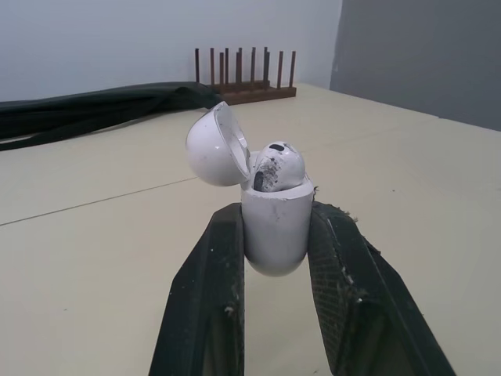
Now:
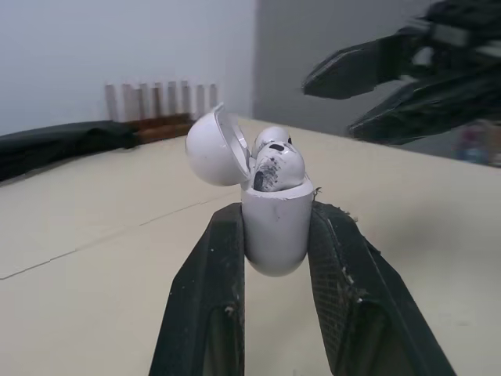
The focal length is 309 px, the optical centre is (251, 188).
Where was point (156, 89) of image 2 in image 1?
[239, 54]
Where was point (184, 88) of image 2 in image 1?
[266, 54]
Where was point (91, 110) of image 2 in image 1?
[179, 72]
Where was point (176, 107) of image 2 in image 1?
[256, 73]
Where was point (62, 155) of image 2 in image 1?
[153, 110]
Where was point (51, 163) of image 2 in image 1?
[144, 116]
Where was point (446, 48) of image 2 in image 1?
out of view
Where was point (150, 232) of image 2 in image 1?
hidden
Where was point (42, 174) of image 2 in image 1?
[137, 125]
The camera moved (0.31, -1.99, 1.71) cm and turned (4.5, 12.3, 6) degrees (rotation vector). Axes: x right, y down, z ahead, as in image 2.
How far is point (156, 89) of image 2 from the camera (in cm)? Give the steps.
In image 1: (239, 54)
Lens distortion: small
Corrected for the turn = (239, 54) rotated by (-4.5, -12.3, -6) degrees = (159, 83)
Disparity in y = 83 − 89 = -6 px, too small to triangulate
Estimated depth ≈ 68.3 cm
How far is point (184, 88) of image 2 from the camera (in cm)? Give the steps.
In image 1: (266, 54)
Lens distortion: small
Corrected for the turn = (266, 54) rotated by (-4.5, -12.3, -6) degrees = (187, 83)
Disparity in y = 83 − 88 = -5 px, too small to triangulate
Estimated depth ≈ 73.5 cm
